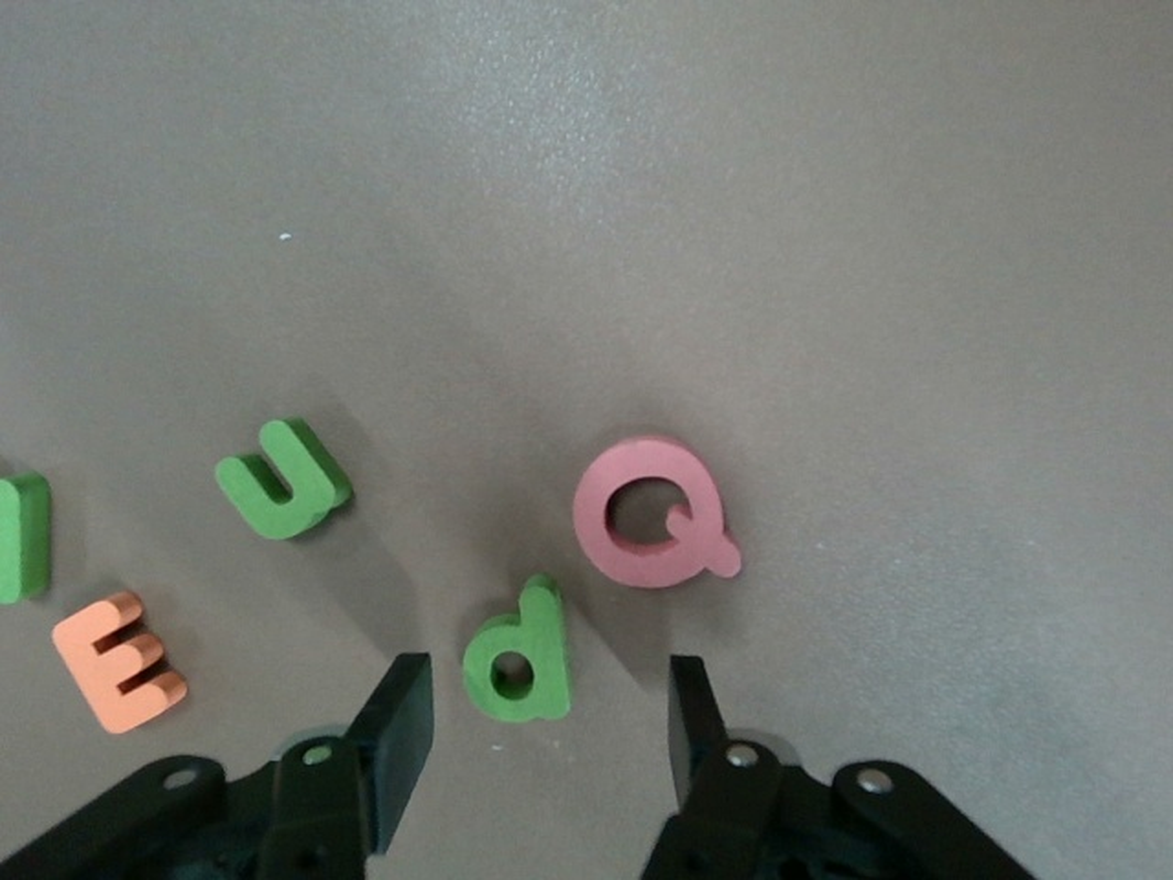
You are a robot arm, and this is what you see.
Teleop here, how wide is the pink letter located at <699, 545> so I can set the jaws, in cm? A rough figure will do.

3 cm

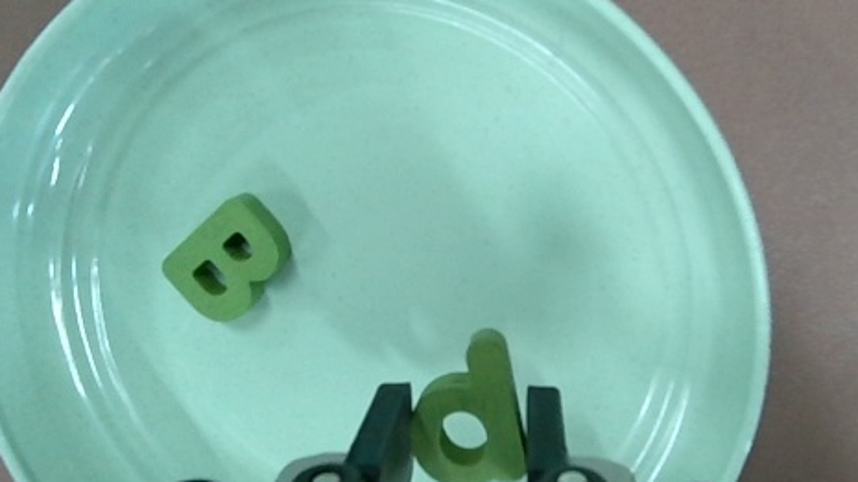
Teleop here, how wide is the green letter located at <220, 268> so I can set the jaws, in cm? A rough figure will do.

3 cm

